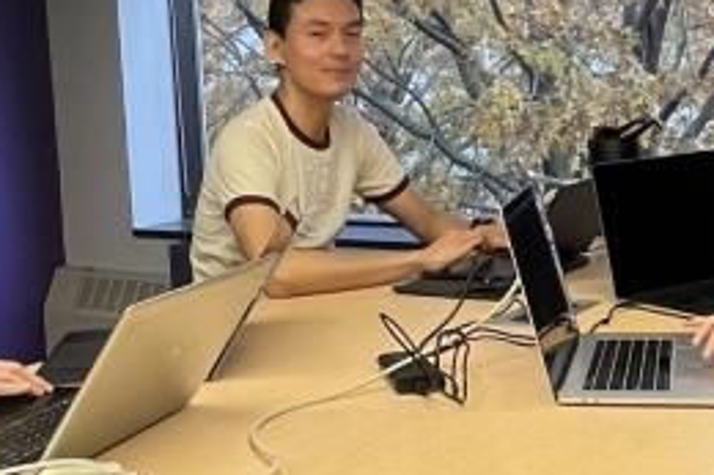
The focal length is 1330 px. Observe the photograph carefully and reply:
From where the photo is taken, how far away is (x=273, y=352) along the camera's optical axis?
2017 mm

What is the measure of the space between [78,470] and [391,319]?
89 centimetres

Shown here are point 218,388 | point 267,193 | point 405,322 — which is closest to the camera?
point 218,388

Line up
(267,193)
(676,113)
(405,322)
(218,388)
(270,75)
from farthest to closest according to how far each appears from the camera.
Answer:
(270,75)
(676,113)
(267,193)
(405,322)
(218,388)

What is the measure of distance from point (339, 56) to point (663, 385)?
137cm

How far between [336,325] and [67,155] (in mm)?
3039

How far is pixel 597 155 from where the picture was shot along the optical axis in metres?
2.86

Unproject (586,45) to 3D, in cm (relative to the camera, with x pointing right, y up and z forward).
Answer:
(70, 59, 405)

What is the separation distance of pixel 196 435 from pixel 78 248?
357 cm

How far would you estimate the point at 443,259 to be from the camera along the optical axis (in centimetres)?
248

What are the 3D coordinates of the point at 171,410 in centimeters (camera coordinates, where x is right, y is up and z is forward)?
(-23, -22, 167)

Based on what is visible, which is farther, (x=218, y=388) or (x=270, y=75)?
(x=270, y=75)

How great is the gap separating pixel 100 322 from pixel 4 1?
120 centimetres

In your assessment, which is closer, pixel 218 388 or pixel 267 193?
pixel 218 388

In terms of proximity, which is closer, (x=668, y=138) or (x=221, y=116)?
(x=668, y=138)

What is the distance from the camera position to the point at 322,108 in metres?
2.93

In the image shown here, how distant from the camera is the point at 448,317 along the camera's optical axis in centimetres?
216

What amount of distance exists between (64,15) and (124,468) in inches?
146

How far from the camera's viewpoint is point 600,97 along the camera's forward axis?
4.06m

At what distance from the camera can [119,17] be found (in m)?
4.78

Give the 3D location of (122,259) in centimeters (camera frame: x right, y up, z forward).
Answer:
(-87, -8, 494)

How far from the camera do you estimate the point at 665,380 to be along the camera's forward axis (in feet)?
5.58

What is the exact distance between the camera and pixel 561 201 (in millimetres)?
2543
